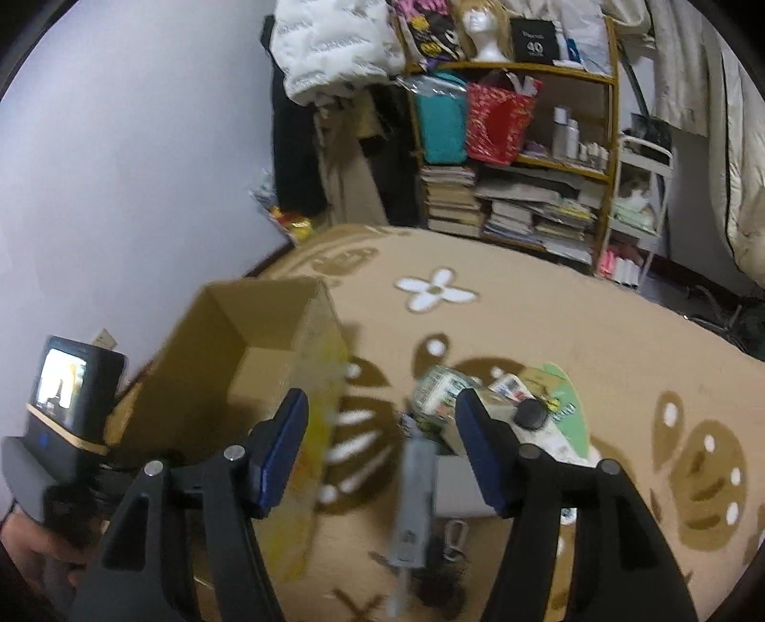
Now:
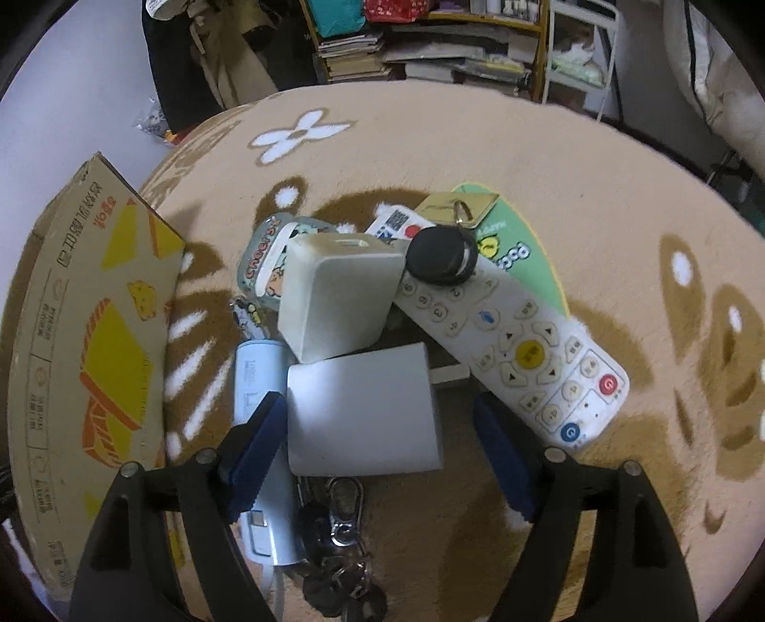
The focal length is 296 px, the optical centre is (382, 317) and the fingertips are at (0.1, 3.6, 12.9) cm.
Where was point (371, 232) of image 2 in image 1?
[494, 388]
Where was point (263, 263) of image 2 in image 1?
[432, 395]
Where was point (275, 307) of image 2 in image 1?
[440, 424]
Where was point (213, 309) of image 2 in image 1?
[379, 412]
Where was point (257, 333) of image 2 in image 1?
[418, 434]
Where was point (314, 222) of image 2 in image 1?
[459, 374]
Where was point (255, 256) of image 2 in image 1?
[426, 389]
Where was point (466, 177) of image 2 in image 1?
[548, 358]
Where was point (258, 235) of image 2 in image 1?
[429, 376]
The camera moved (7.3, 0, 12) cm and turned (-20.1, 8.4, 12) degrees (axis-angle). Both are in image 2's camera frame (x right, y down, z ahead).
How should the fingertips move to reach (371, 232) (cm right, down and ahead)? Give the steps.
Same point in image 1: (494, 388)
Lens distortion: too large to triangulate
Depth by eye ~ 15.4 cm
Right of the camera ~ -0.6 cm
Down from the camera ~ -4.6 cm
From the fingertips = (right, down, depth) - fingertips = (-0.6, -4.6, 15.4) - (0.1, 3.6, 12.9) = (-0.7, -8.2, 2.5) cm
Between the fingers? no
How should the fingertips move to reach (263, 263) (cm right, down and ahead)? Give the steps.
Same point in image 1: (432, 395)
Lens distortion: too large to triangulate
Depth by eye ~ 14.7 cm
Right of the camera ~ -6.4 cm
Down from the camera ~ -2.9 cm
From the fingertips = (right, down, depth) - fingertips = (-6.4, -2.9, 14.7) - (0.1, 3.6, 12.9) = (-6.5, -6.5, 1.8) cm
Between the fingers? no
